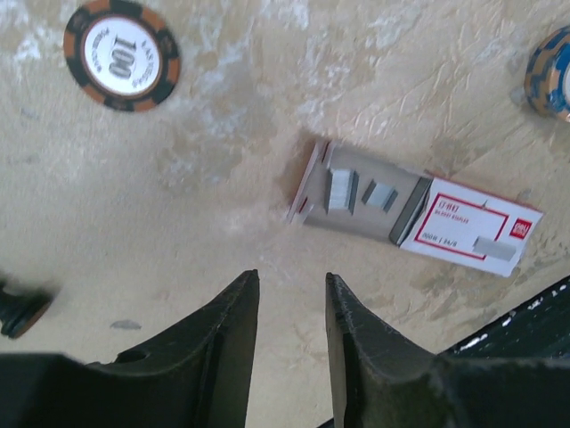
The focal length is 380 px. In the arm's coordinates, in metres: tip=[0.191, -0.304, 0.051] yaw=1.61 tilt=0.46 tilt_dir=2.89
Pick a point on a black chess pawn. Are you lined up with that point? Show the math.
Black chess pawn: pixel (21, 308)
Going straight down, the gripper lands at: (282, 233)
Gap right in the picture ≈ -0.117 m
Gap up in the picture ≈ -0.023 m
Picture right, in the arm's axes = (cos(yaw), sin(yaw)) = (cos(1.61), sin(1.61)) = (-0.039, 0.999)
Picture up, in the arm's axes = (-sin(yaw), cos(yaw)) = (-0.999, -0.039)
Move = gap right · picture right + gap up · picture up = -0.117 · (-0.039, 0.999) + (-0.023) · (-0.999, -0.039) = (0.028, -0.116) m
Goal = tip + move = (0.191, -0.304) + (0.028, -0.116) = (0.219, -0.420) m
Distance to move = √(0.028² + (-0.116)²) = 0.119 m
Lined up (within 0.02 m)? 0.119 ≥ 0.02, so no
